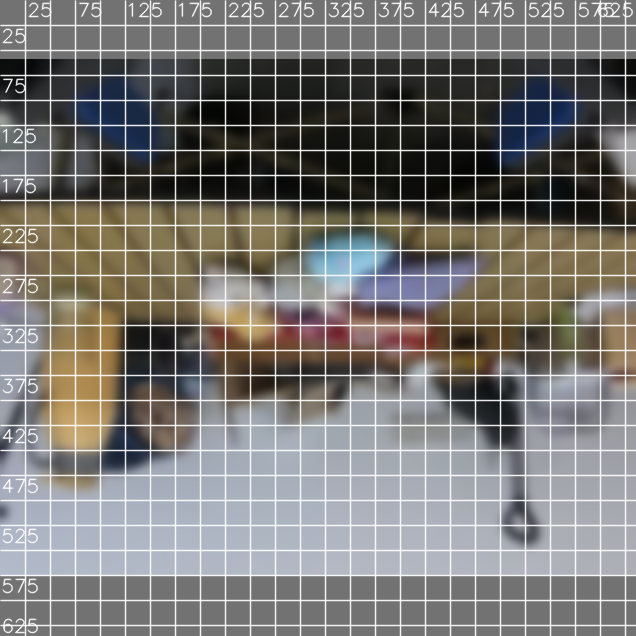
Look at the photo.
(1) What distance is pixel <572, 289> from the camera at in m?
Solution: 0.736 m
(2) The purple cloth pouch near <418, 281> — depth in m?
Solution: 0.559 m
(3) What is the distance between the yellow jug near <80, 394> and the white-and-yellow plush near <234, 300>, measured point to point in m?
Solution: 0.377 m
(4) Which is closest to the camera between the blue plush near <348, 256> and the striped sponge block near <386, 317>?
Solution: the blue plush
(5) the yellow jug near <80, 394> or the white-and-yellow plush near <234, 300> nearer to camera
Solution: the white-and-yellow plush
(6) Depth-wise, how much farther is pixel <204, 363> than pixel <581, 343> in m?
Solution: 0.234 m
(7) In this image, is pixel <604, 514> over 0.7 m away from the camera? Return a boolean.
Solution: true
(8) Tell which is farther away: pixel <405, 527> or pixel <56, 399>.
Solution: pixel <405, 527>
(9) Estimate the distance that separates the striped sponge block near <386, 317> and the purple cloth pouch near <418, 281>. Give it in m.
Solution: 0.079 m
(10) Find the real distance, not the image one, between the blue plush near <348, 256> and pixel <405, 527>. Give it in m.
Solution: 1.216 m
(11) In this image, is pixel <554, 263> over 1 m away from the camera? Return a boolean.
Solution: false
